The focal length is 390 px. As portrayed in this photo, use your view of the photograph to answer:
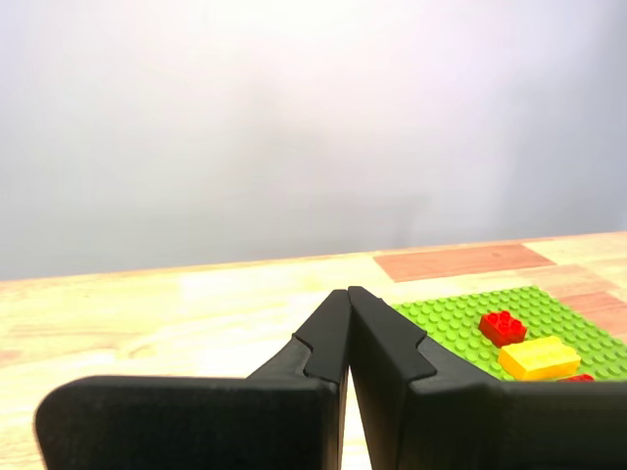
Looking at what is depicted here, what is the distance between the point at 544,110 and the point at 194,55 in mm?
1054

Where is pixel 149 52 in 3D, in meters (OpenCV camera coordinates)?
(-0.346, -0.391, 0.821)

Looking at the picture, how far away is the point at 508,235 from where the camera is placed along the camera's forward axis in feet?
4.501

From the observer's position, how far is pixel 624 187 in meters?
1.438

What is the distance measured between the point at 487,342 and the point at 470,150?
0.931m

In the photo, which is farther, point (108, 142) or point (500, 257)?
point (108, 142)

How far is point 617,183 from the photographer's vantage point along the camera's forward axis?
142.6 cm

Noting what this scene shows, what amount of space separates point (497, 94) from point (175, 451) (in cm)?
130.8

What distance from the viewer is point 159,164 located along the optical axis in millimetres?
914

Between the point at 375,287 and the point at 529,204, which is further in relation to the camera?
the point at 529,204

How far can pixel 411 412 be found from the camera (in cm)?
5.7

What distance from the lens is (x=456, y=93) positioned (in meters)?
1.092

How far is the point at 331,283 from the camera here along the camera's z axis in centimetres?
48.6

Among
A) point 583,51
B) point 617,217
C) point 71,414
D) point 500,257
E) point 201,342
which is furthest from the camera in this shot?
point 617,217

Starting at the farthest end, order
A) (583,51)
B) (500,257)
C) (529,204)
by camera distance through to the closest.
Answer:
(529,204), (583,51), (500,257)

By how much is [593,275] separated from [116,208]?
37.78 inches

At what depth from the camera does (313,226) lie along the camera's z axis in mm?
1120

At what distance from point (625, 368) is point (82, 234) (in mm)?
1020

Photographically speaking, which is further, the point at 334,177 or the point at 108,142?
the point at 334,177

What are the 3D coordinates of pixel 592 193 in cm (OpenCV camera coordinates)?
(103.9, -15.1, 140.7)

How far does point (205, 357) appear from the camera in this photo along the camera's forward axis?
349 millimetres

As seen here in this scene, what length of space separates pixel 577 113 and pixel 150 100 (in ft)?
4.228

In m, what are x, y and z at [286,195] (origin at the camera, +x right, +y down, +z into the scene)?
(-0.066, -0.106, 1.054)
